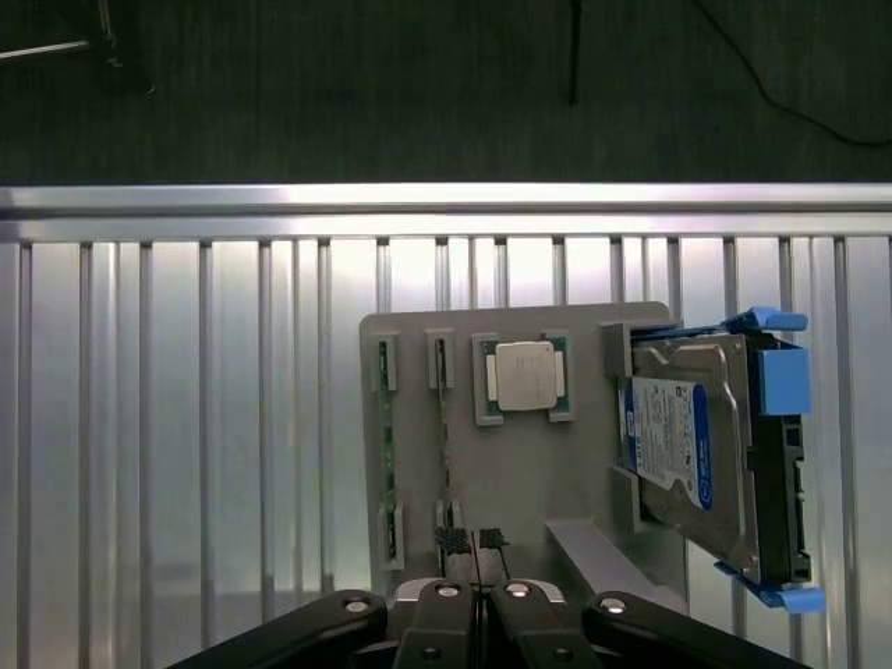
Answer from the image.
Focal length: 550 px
Prompt: Would the hard drive @ (714, 453) need to be nudged right or left to be horizontally centred in the image?
(a) right
(b) left
Response: b

Prompt: If the square silver processor @ (527, 379) were picked up and set down at the hard drive @ (714, 453), which way would it have moved across the image: left or right?
(a) right
(b) left
Response: a

Prompt: The gripper's maximum opening is 2 in. Is the square silver processor @ (527, 379) too wide to go between the fingers?
(a) Yes
(b) No
Response: b

